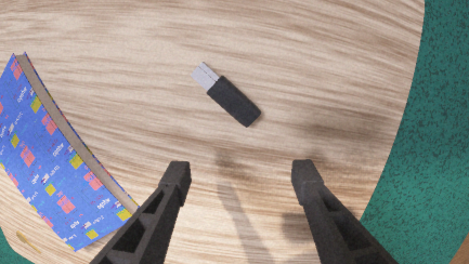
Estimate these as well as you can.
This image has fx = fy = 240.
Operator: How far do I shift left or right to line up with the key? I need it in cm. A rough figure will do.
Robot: 31 centimetres to the left
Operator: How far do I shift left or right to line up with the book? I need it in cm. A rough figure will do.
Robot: 16 centimetres to the left
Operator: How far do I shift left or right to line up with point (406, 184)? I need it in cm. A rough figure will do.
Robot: 16 centimetres to the right
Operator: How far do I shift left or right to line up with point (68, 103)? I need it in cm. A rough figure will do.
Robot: 14 centimetres to the left
